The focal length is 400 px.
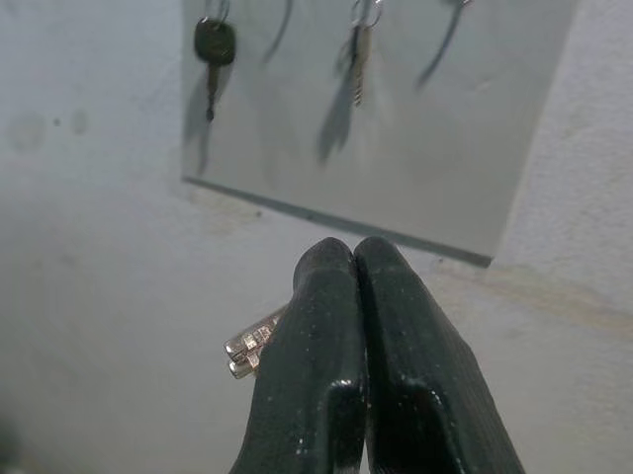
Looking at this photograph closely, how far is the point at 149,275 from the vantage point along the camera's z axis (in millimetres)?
453

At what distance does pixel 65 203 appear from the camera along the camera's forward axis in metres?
0.48

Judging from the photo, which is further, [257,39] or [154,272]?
[154,272]

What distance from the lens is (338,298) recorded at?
6.9cm

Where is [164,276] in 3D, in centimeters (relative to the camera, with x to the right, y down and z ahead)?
(-16.8, 4.7, 44.3)

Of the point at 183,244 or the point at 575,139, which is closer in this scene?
the point at 575,139

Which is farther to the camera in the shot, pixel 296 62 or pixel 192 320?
pixel 192 320

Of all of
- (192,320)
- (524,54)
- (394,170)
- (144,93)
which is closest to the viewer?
(524,54)

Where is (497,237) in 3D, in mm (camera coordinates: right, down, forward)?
(128, 3, 283)

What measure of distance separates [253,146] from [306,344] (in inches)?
11.79

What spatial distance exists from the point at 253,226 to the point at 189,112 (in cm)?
11.8

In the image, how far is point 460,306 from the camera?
0.31 metres

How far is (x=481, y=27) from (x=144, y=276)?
0.41 m

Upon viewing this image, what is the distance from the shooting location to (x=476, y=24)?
0.25m

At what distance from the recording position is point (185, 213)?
1.319 feet

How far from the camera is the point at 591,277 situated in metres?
0.27

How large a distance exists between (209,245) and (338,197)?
0.503ft

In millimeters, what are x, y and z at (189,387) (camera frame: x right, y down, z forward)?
(-153, 186, 481)

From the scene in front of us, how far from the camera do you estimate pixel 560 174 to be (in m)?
0.26

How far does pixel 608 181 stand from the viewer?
0.25 meters

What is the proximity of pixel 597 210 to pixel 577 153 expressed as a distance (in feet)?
0.13

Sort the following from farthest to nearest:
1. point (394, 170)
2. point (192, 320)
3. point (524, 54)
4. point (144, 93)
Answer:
point (192, 320)
point (144, 93)
point (394, 170)
point (524, 54)

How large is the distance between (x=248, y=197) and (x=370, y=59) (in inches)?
6.17
